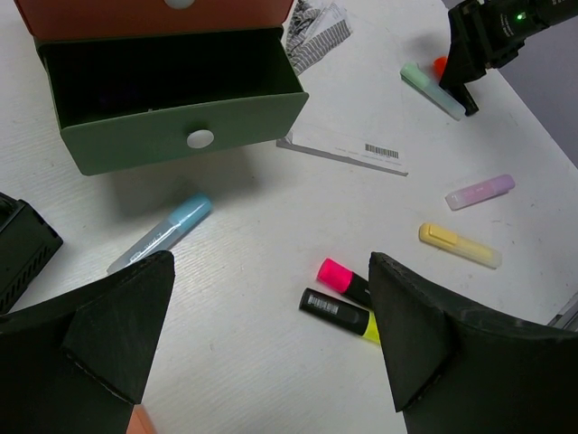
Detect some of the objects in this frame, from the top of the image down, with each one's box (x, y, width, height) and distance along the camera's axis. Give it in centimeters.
1. green drawer box: [38, 28, 270, 147]; 29.9 cm
2. purple highlighter: [445, 175, 70, 36]; 48.9 cm
3. blue highlighter: [107, 193, 105, 81]; 35.2 cm
4. black plastic device: [0, 193, 63, 122]; 27.5 cm
5. yellow highlighter: [419, 223, 83, 46]; 43.6 cm
6. black yellow highlighter: [300, 288, 80, 56]; 36.9 cm

